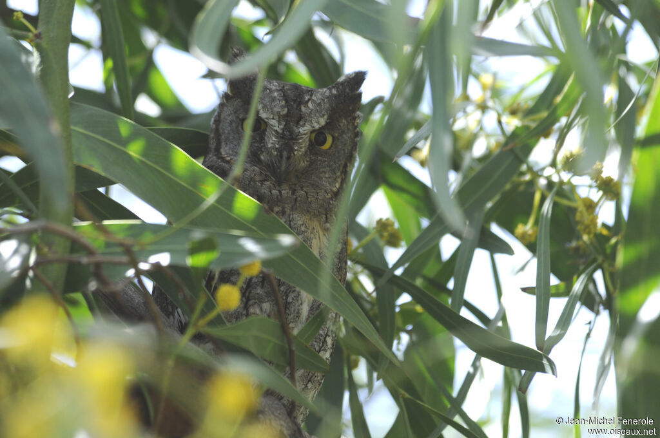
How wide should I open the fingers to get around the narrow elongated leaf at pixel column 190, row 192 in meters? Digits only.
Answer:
0.026
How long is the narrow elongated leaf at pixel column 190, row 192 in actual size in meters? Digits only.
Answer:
0.164
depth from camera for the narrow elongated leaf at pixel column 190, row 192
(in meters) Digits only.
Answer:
0.383
